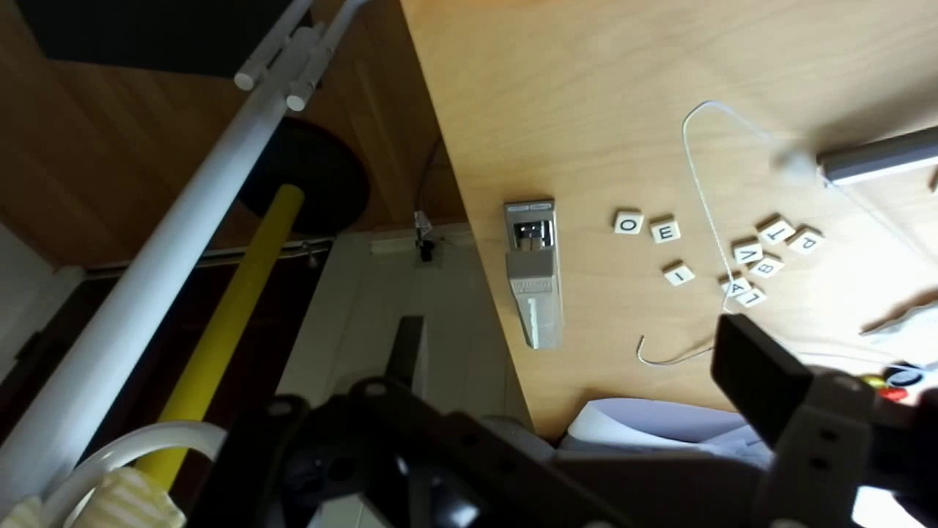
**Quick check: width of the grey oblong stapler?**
I'd estimate 0.036 meters.

